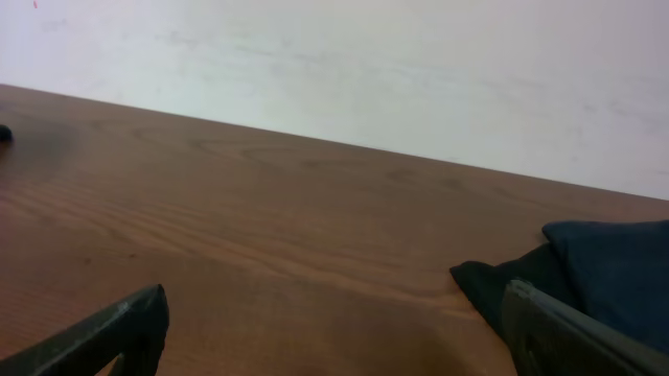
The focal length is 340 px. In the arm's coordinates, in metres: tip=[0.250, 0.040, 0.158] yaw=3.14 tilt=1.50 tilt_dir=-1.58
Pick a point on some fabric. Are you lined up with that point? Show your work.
Fabric: pixel (598, 267)
Spot straight below the gripper: below the picture
Offset right in the picture ≈ 0.288 m
Offset up in the picture ≈ 0.200 m
Picture right, in the arm's axes = (cos(yaw), sin(yaw)) = (cos(3.14), sin(3.14)) = (-1.000, 0.002)
Picture up, in the arm's axes = (-sin(yaw), cos(yaw)) = (-0.002, -1.000)
Move = offset right × picture right + offset up × picture up = 0.288 × (-1.000, 0.002) + 0.200 × (-0.002, -1.000) = (-0.288, -0.199) m
Target = tip + move = (0.250, 0.040) + (-0.288, -0.199) = (-0.038, -0.159) m
Distance to move = √((-0.288)² + (-0.199)²) = 0.350 m
Lined up (within 0.02 m)? 0.350 ≥ 0.02, so no
